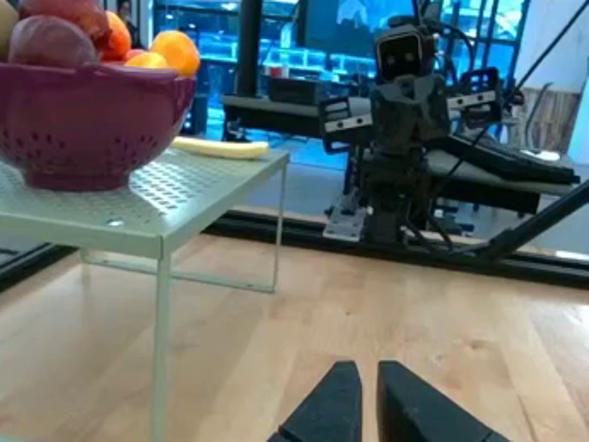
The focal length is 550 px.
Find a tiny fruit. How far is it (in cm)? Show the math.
Location: (174, 45)
Edges: (159, 35), (198, 67)
Size in pixels = sqrt((198 - 159)^2 + (67 - 35)^2) = 50 px
Actual size: about 2.9 cm
Depth = focal length * actual size / size in pixels = 550 * 2.9 / 50 = 31.9 cm
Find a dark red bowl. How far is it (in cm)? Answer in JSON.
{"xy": [72, 123], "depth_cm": 28.7}
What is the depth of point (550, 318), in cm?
62.1
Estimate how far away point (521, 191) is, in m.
1.075
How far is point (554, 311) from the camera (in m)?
0.638
